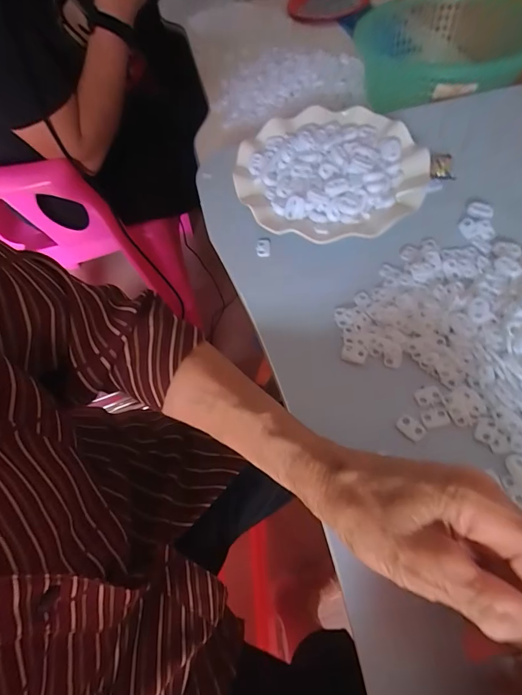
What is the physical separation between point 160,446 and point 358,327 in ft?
0.821

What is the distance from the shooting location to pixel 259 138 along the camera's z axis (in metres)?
0.385

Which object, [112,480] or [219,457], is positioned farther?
[219,457]

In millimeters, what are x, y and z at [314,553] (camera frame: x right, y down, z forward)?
(108, 417, 744)

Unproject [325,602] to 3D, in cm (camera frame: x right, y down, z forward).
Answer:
(12.9, 51.4, 74.0)

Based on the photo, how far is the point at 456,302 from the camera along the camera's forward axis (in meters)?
0.286

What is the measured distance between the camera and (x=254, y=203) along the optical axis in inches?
13.54

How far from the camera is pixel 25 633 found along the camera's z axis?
19.9 cm

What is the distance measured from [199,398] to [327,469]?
0.099 m

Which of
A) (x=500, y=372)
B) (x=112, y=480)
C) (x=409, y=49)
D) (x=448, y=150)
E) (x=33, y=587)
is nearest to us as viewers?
(x=33, y=587)

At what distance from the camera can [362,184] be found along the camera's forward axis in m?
0.331

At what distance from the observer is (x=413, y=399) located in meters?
0.262

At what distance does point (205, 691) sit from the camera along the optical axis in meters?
0.321

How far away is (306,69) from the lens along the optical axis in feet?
1.756

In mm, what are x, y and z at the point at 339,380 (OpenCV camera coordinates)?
(60, 25, 278)

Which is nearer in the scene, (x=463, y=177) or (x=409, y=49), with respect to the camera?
(x=463, y=177)

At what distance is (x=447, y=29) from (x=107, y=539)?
76.6 centimetres

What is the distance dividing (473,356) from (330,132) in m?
0.261

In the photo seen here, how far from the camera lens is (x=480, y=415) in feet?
0.826

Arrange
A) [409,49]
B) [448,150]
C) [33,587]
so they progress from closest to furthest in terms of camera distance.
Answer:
[33,587]
[448,150]
[409,49]

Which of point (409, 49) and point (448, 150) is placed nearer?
point (448, 150)

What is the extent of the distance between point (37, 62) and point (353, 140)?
586mm

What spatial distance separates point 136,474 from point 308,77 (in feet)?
1.887
